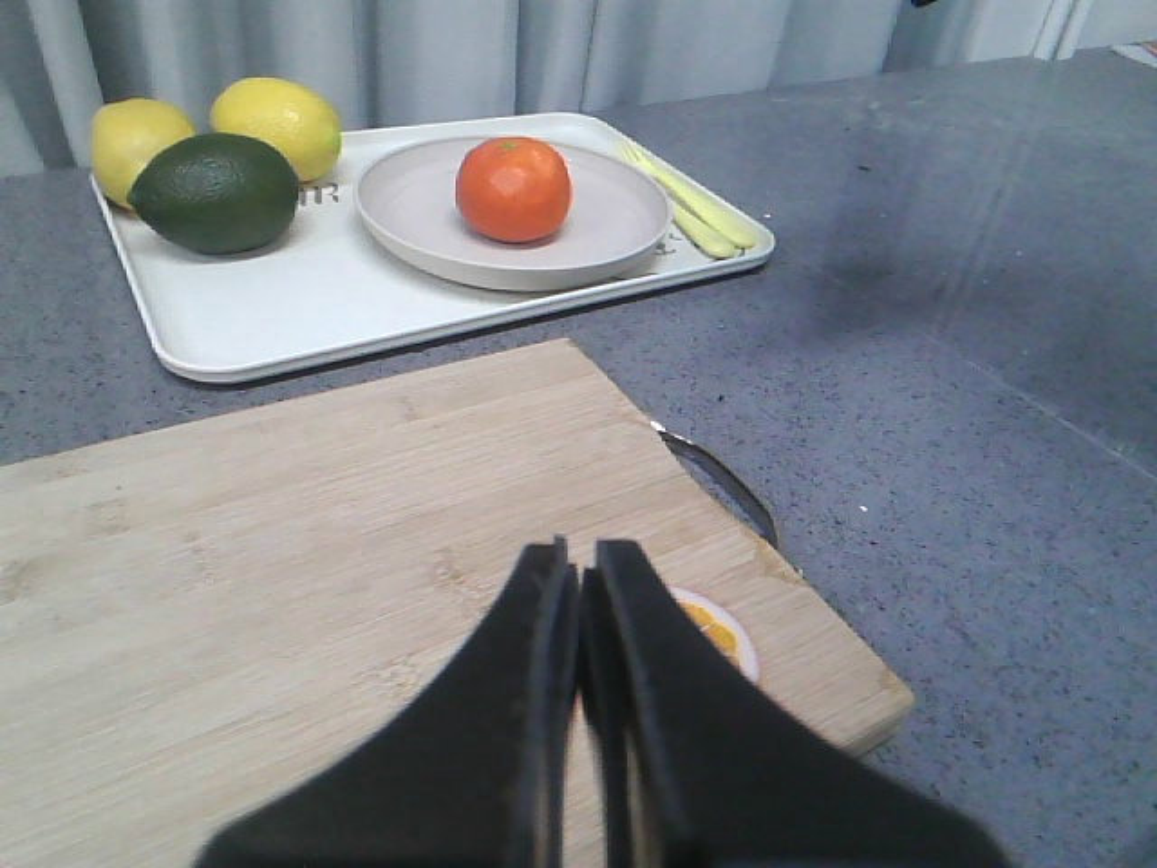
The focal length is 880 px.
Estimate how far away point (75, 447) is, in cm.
38.0
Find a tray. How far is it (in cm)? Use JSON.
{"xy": [319, 299], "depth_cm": 48.7}
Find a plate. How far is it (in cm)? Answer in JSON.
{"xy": [617, 225], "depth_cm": 59.9}
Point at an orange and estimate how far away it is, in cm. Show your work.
Location: (512, 185)
Edges: (456, 189), (570, 189)
Span in the image = 570 - 456 = 114 px
Real span: about 6.8 cm
Depth = focal length * real span / span in the image = 880 * 6.8 / 114 = 52.5 cm
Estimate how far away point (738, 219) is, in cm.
60.3
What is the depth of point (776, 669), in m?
0.30
